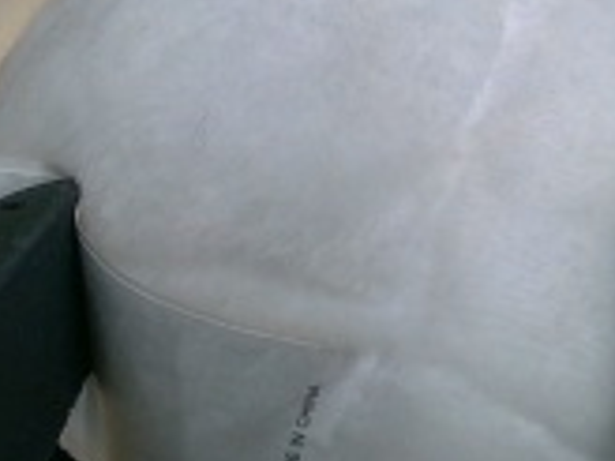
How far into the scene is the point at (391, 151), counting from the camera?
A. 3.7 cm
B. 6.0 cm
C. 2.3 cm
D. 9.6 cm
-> D.
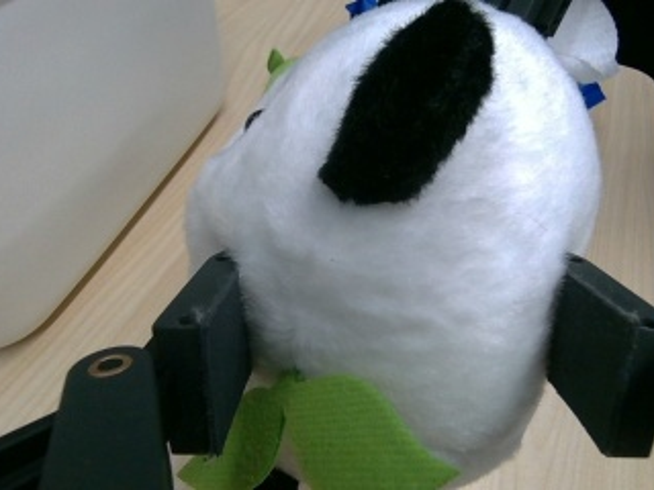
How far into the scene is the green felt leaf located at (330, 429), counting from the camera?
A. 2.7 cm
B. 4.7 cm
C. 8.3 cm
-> C.
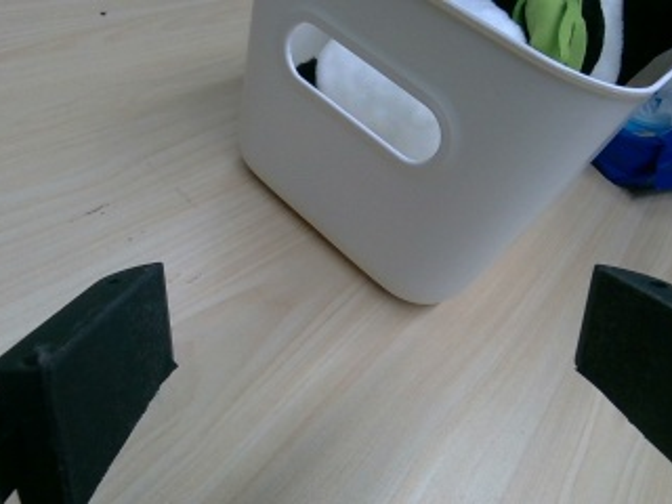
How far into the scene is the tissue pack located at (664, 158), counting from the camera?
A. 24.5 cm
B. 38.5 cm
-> B.
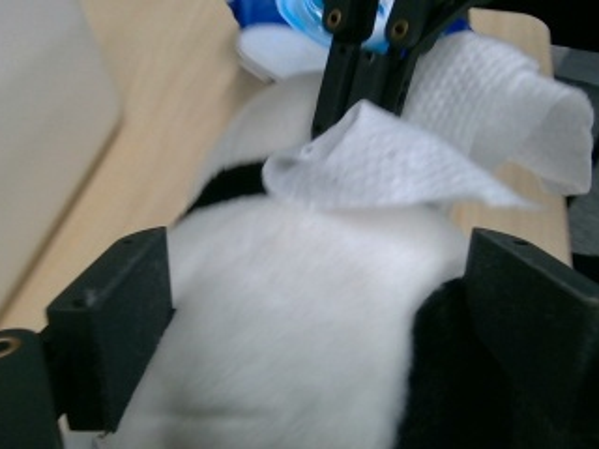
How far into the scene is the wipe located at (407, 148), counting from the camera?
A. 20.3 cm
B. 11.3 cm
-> B.
